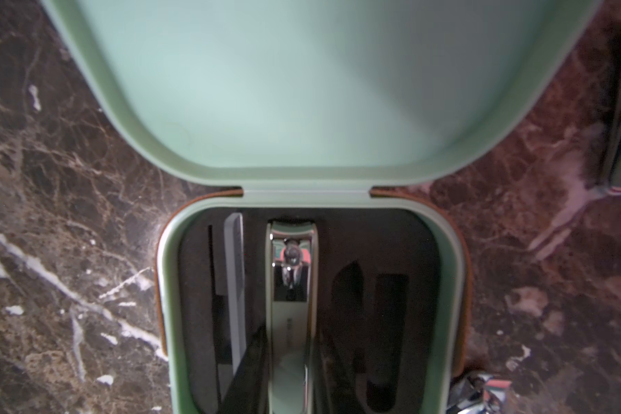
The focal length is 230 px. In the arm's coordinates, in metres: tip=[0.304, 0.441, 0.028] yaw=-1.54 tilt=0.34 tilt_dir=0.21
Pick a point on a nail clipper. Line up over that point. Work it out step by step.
Nail clipper: pixel (290, 323)
Where the gripper would land: (288, 345)
Gap right in the image ≈ 0.000 m
Gap up in the image ≈ 0.014 m
Image right, in the arm's axes = (cos(yaw), sin(yaw)) = (cos(-1.54), sin(-1.54)) = (0.031, -1.000)
Image up, in the arm's axes = (-sin(yaw), cos(yaw)) = (1.000, 0.031)
Move = gap right * image right + gap up * image up = 0.000 * (0.031, -1.000) + 0.014 * (1.000, 0.031) = (0.014, 0.000) m
Goal = tip + move = (0.304, 0.441) + (0.014, 0.000) = (0.318, 0.441) m
Distance to move = sqrt(0.014^2 + 0.000^2) = 0.014 m
Lined up before moving (within 0.02 m)? 0.014 < 0.02, so yes
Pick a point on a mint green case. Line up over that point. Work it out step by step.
Mint green case: pixel (450, 286)
Where the gripper would land: (288, 345)
Gap right in the image ≈ 0.063 m
Gap up in the image ≈ 0.024 m
Image right, in the arm's axes = (cos(yaw), sin(yaw)) = (cos(-1.54), sin(-1.54)) = (0.031, -1.000)
Image up, in the arm's axes = (-sin(yaw), cos(yaw)) = (1.000, 0.031)
Move = gap right * image right + gap up * image up = 0.063 * (0.031, -1.000) + 0.024 * (1.000, 0.031) = (0.026, -0.062) m
Goal = tip + move = (0.304, 0.441) + (0.026, -0.062) = (0.330, 0.379) m
Distance to move = sqrt(0.026^2 + (-0.062)^2) = 0.067 m
Lined up before moving (within 0.02 m)? 0.067 >= 0.02, so no
